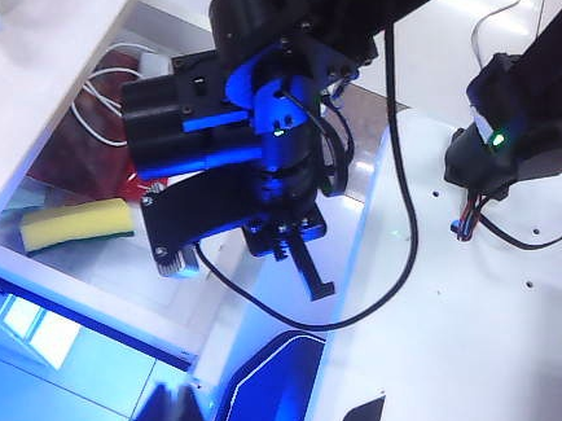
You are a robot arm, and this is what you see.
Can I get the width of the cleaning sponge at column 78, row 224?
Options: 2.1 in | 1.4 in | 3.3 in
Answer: 1.4 in
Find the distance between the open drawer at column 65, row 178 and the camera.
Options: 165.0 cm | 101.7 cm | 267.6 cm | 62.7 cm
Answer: 62.7 cm
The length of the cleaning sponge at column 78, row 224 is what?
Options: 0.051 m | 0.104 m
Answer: 0.104 m
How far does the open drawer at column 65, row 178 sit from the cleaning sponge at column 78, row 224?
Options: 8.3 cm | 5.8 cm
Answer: 8.3 cm
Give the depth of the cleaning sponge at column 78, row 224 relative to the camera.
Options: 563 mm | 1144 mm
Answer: 563 mm
